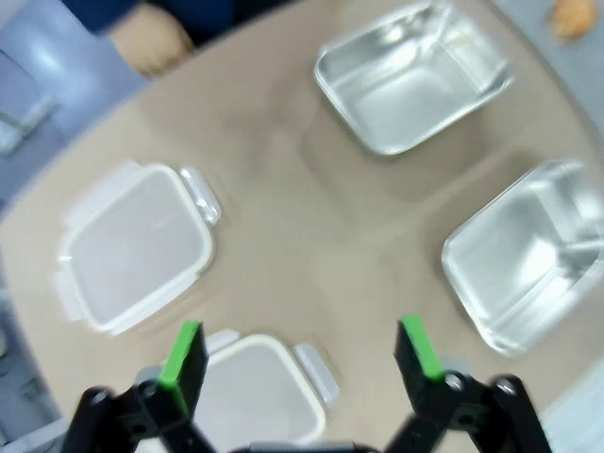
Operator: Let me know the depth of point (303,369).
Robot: 321 mm
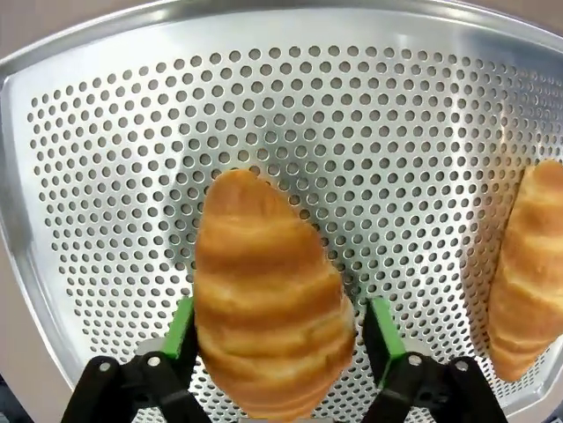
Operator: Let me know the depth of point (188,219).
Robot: 139 mm
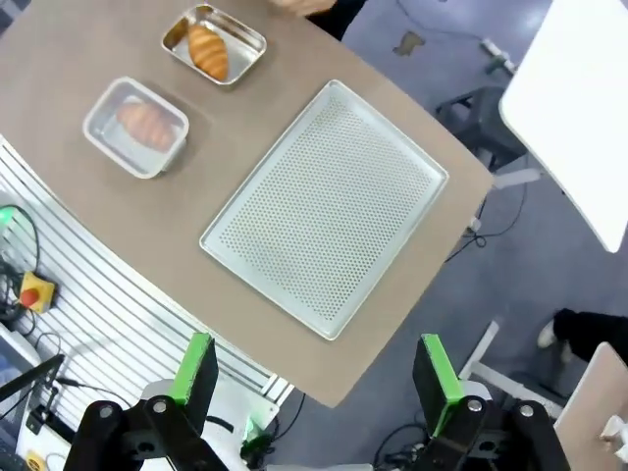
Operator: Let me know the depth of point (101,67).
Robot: 576 mm
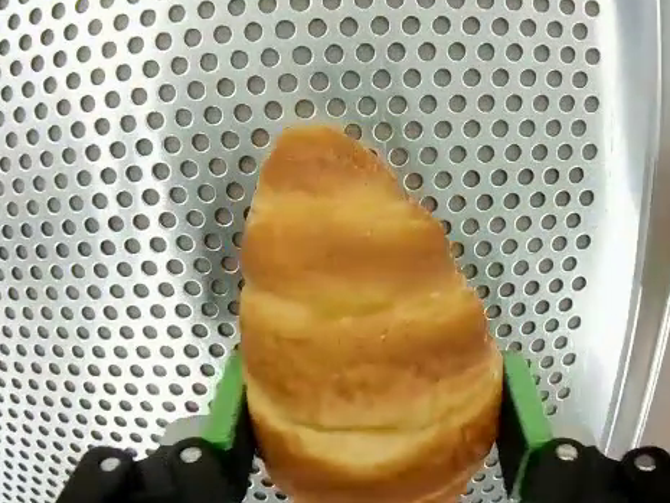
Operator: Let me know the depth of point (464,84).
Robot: 131 mm
